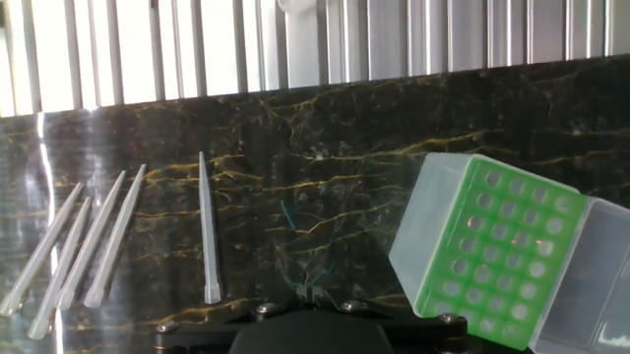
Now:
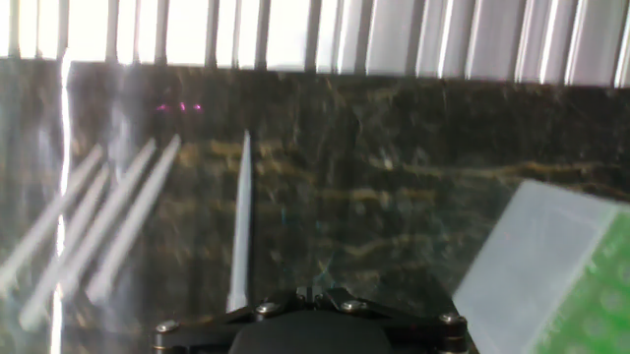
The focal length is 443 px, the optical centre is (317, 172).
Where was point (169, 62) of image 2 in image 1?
[126, 103]
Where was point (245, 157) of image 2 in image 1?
[201, 170]
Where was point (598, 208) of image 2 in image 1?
[462, 163]
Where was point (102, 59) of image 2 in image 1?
[71, 109]
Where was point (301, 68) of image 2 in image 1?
[236, 91]
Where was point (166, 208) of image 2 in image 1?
[142, 223]
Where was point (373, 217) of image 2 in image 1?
[314, 202]
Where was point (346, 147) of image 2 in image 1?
[282, 149]
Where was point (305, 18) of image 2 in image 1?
[232, 51]
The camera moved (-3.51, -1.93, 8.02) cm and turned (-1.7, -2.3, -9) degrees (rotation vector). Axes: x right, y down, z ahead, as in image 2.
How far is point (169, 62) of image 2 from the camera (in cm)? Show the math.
In image 1: (126, 103)
Lens distortion: small
Without the rotation = (126, 103) rotated by (1.7, 2.3, 9) degrees = (160, 63)
Shift in x = 160 - 169 = -9 px, too small to triangulate
Depth ≈ 35.7 cm
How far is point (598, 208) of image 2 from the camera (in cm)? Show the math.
In image 1: (462, 163)
Lens distortion: small
Without the rotation = (462, 163) rotated by (1.7, 2.3, 9) degrees = (483, 174)
Shift in x = 483 - 598 = -115 px
Pixels from centre = 483 - 317 = 166 px
Depth = (focal length * move right - pixels from centre * move ahead) / shift = (443 * (-3.51) - 166 * 8.02) / (-115) = (-1554.93 - 1331.32) / (-115) = -2886.25 / (-115) = 25.1 cm
